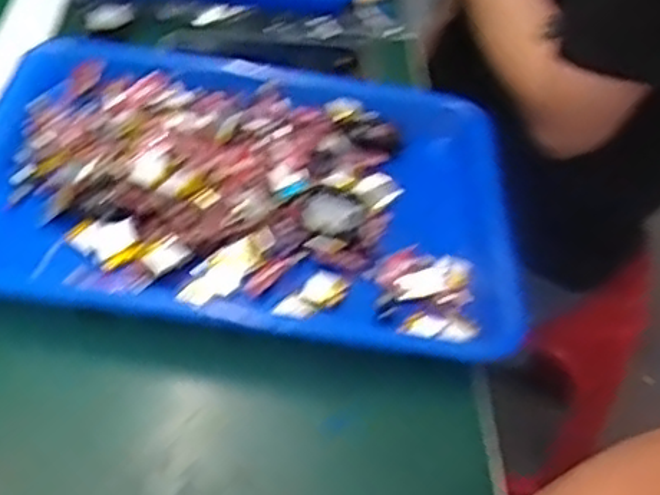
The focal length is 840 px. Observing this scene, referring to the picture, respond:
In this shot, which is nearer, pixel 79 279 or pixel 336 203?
pixel 79 279

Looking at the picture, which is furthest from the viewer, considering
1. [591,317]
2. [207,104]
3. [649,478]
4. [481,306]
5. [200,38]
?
[591,317]

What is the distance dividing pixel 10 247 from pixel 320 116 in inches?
9.35

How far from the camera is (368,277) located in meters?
0.50

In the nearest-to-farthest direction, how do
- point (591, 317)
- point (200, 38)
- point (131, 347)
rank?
1. point (131, 347)
2. point (200, 38)
3. point (591, 317)

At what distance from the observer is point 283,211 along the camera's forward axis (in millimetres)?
516

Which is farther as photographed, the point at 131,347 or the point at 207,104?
the point at 207,104

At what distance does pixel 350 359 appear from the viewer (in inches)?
17.71

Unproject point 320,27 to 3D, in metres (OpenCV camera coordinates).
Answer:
(-0.011, -0.190, 0.739)

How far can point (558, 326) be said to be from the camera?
969 mm

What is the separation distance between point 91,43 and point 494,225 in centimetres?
31.2

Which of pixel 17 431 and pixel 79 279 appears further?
pixel 79 279

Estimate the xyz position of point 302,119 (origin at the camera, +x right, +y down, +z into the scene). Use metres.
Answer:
(-0.021, -0.089, 0.589)

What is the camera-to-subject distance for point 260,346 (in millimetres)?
450

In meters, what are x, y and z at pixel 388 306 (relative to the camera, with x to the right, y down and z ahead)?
(0.032, 0.034, 0.482)

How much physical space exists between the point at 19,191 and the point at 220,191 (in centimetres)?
12.5

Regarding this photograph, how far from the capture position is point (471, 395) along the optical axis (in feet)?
1.48

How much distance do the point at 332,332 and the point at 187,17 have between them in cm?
35.0

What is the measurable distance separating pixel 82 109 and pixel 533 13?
38.9 centimetres

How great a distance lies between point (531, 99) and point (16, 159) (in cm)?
44.5

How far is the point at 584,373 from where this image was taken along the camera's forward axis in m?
1.01

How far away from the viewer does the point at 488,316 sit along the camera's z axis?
484 millimetres

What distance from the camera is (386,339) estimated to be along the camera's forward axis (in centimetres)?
44.8
